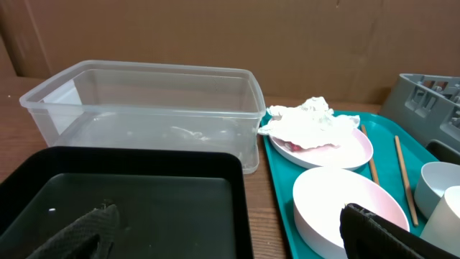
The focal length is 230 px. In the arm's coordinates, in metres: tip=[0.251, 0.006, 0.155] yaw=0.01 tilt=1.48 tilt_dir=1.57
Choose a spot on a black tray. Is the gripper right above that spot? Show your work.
Black tray: at (175, 190)
Where the gripper would land: below the image
Gap right in the image ~ -0.059 m
Gap up in the image ~ 0.166 m
Image right, in the arm's axes = (cos(yaw), sin(yaw)) = (cos(0.01), sin(0.01)) = (1.000, 0.010)
Image up, in the arm's axes = (-sin(yaw), cos(yaw)) = (-0.010, 1.000)
Move = gap right * image right + gap up * image up = -0.059 * (1.000, 0.010) + 0.166 * (-0.010, 1.000) = (-0.061, 0.165) m
Target = tip + move = (0.251, 0.006) + (-0.061, 0.165) = (0.190, 0.171) m
Length of the move = sqrt((-0.061)**2 + 0.165**2) = 0.176 m
Lined up (within 0.02 m)? 0.176 >= 0.02, so no
